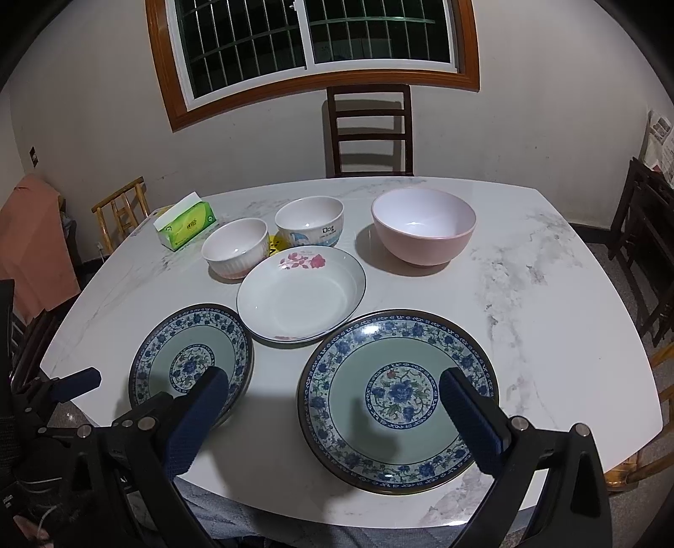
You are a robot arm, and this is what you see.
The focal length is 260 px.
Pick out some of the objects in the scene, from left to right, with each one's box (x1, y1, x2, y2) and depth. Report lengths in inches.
light wooden chair: [91, 177, 149, 254]; 46.9 in
blue floral plate: [128, 304, 253, 426]; 12.7 in
green tissue pack: [154, 192, 216, 251]; 20.1 in
small white bowl: [201, 218, 269, 279]; 17.0 in
white floral dish: [237, 246, 366, 344]; 14.2 in
small white bowl: [275, 196, 344, 247]; 18.1 in
blue floral plate: [297, 310, 498, 494]; 9.1 in
pink bowl: [372, 188, 476, 266]; 16.3 in

